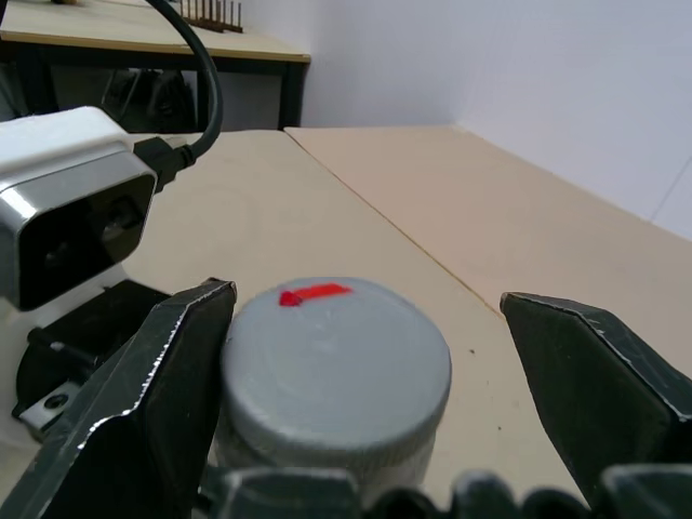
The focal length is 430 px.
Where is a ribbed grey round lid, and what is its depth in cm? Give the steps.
Position in the image: (337, 375)
Endpoints: (223, 371), (450, 371)
Apparent size = 450 - 223 = 227 px
Actual size ~ 4.4 cm
Depth = focal length * actual size / apparent size = 430 * 4.4 / 227 = 8.3 cm
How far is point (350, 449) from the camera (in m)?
0.068
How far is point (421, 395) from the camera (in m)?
0.079
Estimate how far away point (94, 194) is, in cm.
10.9
